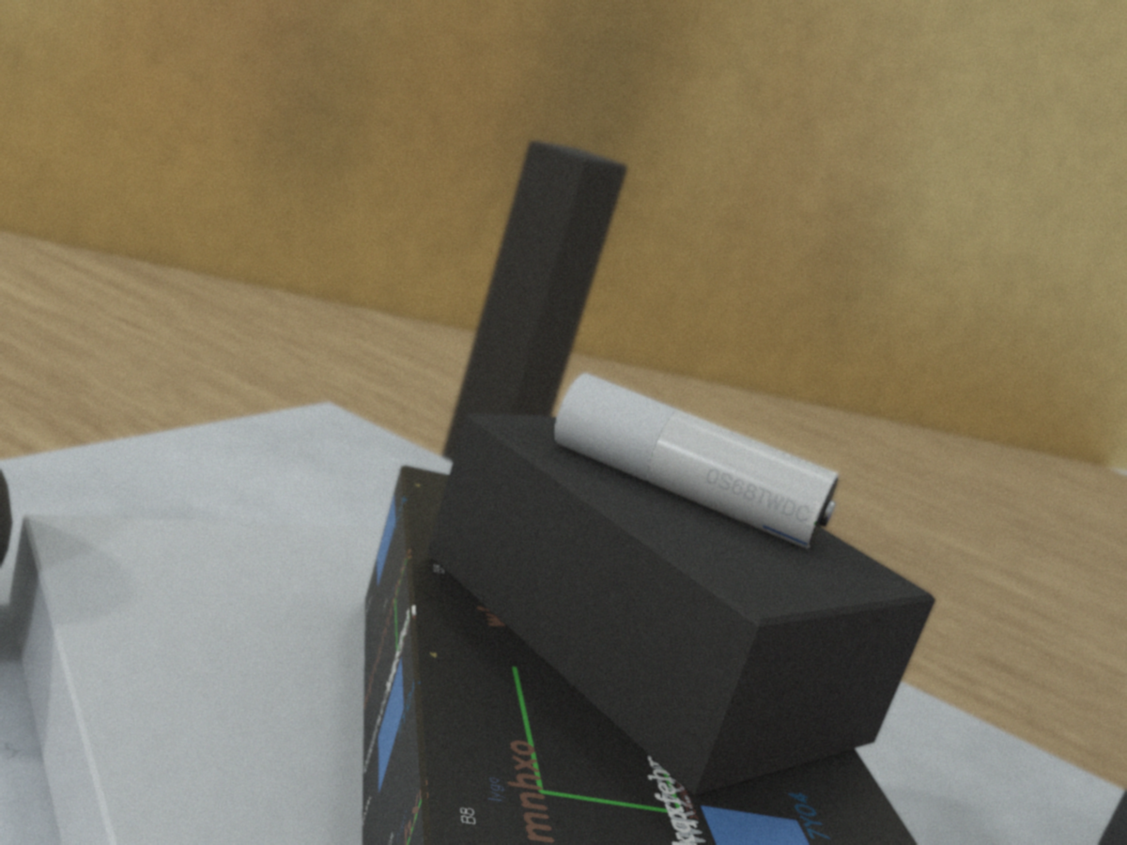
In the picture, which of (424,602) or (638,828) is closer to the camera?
(638,828)

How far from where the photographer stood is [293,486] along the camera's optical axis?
0.395m

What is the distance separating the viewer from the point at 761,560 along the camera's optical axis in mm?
190

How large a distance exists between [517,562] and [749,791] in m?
0.056

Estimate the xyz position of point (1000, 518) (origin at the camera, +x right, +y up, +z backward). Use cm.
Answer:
(118.8, -26.2, -312.6)

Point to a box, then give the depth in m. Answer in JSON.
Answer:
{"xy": [675, 606], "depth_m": 0.178}

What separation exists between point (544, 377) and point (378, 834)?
1.458 metres

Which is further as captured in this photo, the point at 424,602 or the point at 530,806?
the point at 424,602

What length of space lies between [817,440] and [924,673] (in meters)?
1.412

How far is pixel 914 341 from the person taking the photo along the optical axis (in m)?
3.819

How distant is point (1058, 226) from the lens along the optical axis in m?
3.816

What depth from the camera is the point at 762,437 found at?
126.19 inches

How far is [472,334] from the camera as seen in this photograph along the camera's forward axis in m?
3.343

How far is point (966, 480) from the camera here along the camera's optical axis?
3.431 meters

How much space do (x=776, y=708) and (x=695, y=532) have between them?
1.24 inches

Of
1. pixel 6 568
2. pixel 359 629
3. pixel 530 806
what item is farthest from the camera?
pixel 6 568

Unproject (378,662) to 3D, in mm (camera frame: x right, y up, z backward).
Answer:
(-37, -48, -232)

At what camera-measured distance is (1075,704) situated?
6.770ft
